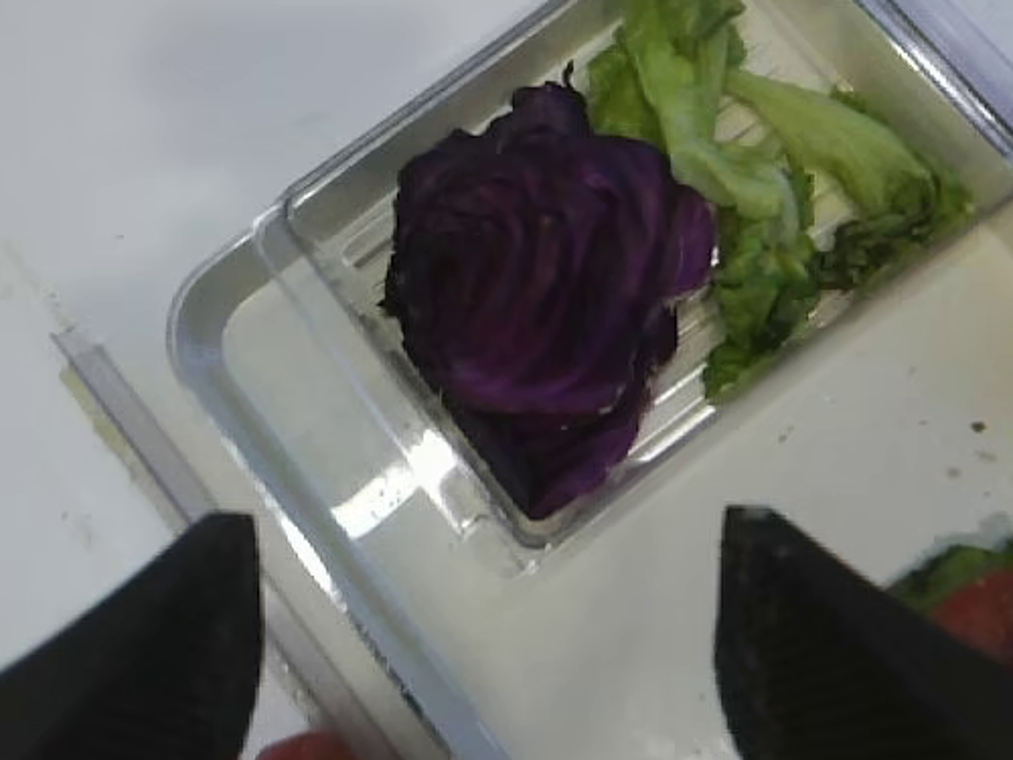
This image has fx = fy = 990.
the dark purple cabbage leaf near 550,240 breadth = 10.1 centimeters.
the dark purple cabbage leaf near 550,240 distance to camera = 29.6 centimeters.
